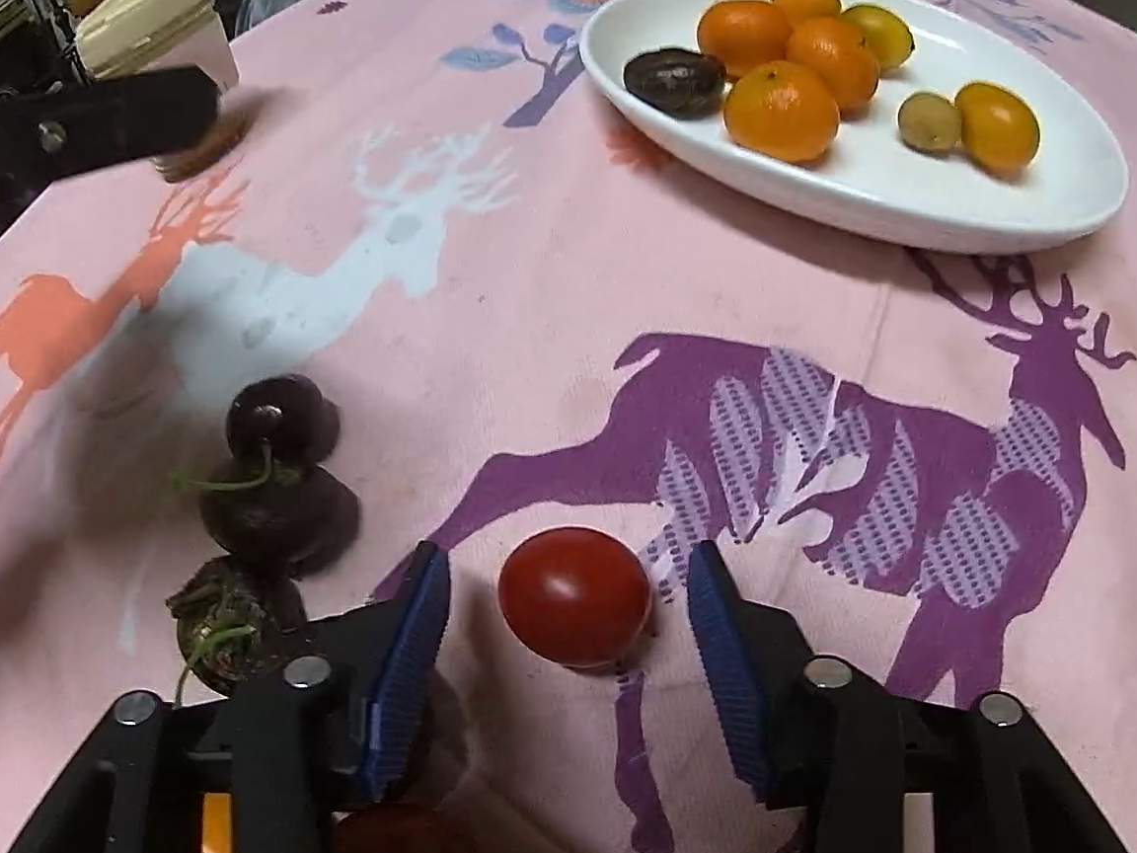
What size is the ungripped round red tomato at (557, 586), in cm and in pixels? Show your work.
Real size ≈ 3.2 cm
Edges: (505, 559), (646, 634)
Apparent size = √((646 - 505)² + (634 - 559)²) = 160 px
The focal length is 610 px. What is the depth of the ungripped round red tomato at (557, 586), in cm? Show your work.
Depth = focal length · real size / apparent size = 610 · 3.2 / 160 = 12.2 cm
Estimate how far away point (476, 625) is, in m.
0.134
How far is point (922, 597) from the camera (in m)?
0.123
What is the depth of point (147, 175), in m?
0.290
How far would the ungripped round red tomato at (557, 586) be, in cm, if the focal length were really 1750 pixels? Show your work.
Depth = focal length · real size / apparent size = 1750 · 3.2 / 160 = 35.0 cm
